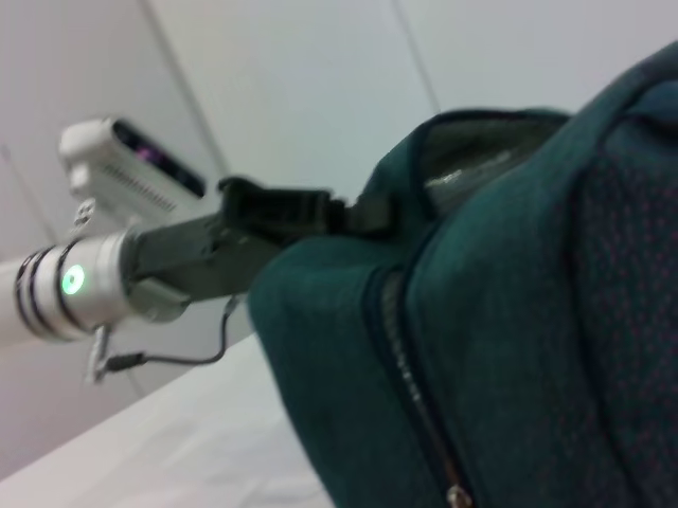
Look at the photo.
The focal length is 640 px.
- Please tell me the depth of point (421,84) as seen from the camera.
Options: 39 centimetres | 66 centimetres | 114 centimetres
- 66 centimetres
- If I drew a straight line from point (275,170) to point (215,123), how long would it be?
Options: 14 centimetres | 102 centimetres | 27 centimetres | 53 centimetres
- 27 centimetres
- If you measured from the camera, would point (36,148) or point (275,170) be closer?
Options: point (36,148) | point (275,170)
- point (275,170)
